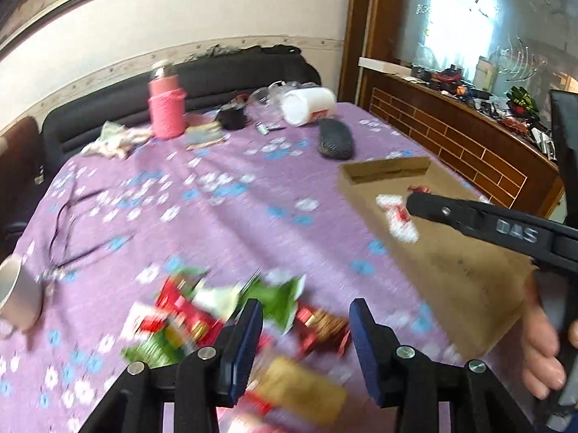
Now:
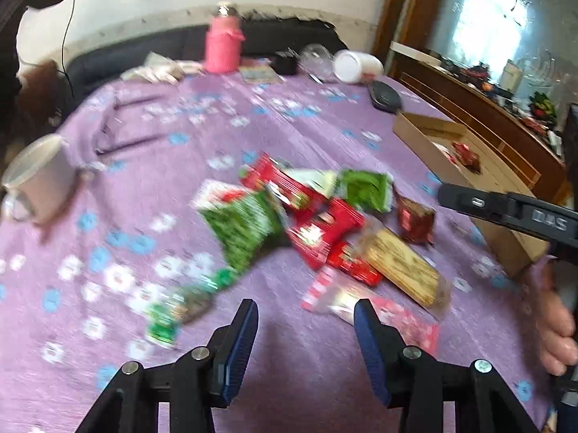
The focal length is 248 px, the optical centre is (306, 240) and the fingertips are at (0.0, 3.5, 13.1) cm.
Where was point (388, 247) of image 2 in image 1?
[281, 377]
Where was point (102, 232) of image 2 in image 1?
[66, 349]
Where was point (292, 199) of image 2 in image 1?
[192, 331]
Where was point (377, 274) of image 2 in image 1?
[269, 405]
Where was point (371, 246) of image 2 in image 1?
[262, 380]
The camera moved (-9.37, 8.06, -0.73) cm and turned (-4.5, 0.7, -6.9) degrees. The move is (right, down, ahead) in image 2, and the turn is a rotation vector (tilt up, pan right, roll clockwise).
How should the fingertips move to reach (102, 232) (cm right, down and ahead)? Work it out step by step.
In image 1: (66, 349)
Lens distortion: too large to triangulate
Depth by eye ≈ 16.0 cm
Right of the camera ≈ -17.5 cm
Down from the camera ≈ -0.7 cm
From the fingertips = (right, down, depth) - fingertips = (-17.5, -0.7, 16.0) - (0.0, 3.5, 13.1) = (-17.5, -4.2, 2.9) cm
Between the fingers? no
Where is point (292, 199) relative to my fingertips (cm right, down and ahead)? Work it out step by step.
In image 1: (192, 331)
Lens distortion: too large to triangulate
Depth by eye ≈ 19.3 cm
Right of the camera = (x - centre x) · depth / focal length = (292 - 306) · 19.3 / 248 = -1.1 cm
Down from the camera = (y - centre y) · depth / focal length = (199 - 240) · 19.3 / 248 = -3.2 cm
From the fingertips = (right, down, depth) - fingertips = (-1.1, -3.2, 19.3) - (0.0, 3.5, 13.1) = (-1.1, -6.7, 6.2) cm
Between the fingers? no
